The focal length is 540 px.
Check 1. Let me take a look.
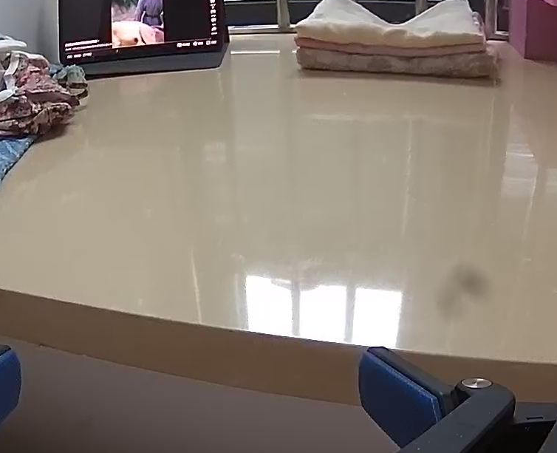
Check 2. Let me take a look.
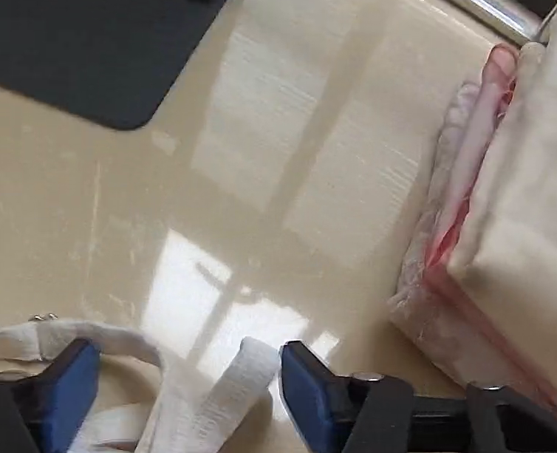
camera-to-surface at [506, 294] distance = 15.3 cm
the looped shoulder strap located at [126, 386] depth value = 15.4 cm
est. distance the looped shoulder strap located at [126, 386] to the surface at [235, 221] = 7.7 cm
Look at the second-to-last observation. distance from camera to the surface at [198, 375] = 28.4 cm
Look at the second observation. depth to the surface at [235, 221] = 20.6 cm
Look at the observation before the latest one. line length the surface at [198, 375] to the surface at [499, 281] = 17.6 cm
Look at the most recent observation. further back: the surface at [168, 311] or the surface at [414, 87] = the surface at [414, 87]
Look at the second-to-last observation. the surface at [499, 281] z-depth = 29.7 cm
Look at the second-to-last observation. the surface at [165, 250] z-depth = 34.0 cm
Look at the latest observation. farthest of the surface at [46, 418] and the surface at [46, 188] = the surface at [46, 188]
